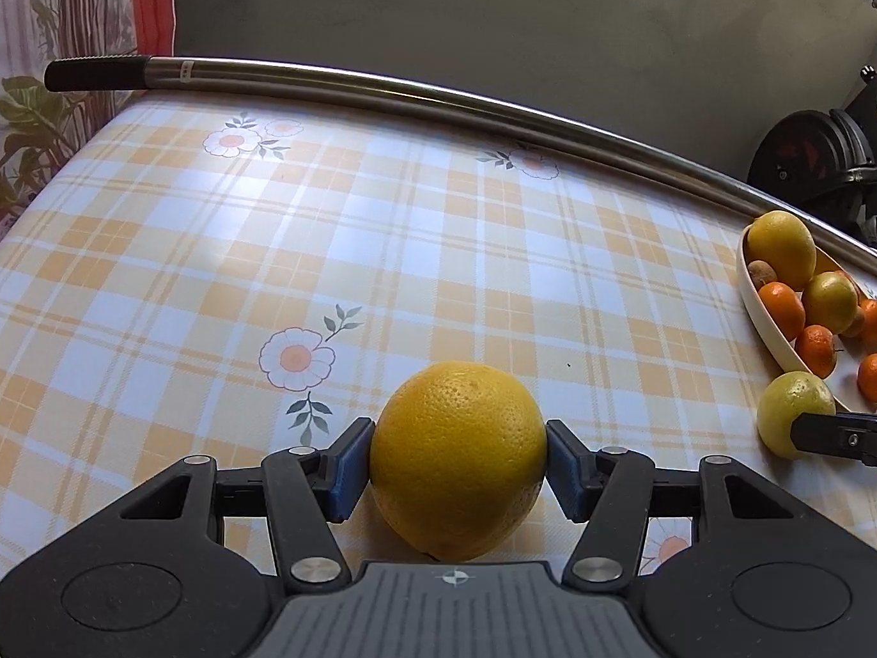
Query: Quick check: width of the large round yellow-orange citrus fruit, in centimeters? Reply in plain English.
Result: About 4.8 cm.
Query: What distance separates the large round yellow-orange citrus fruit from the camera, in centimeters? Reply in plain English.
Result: About 11.5 cm from the camera.
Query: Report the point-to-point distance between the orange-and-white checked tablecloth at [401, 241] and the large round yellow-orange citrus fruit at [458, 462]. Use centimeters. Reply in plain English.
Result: My estimate is 15.6 cm.
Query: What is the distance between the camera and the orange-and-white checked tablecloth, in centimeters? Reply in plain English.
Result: Roughly 24.8 cm from the viewpoint.
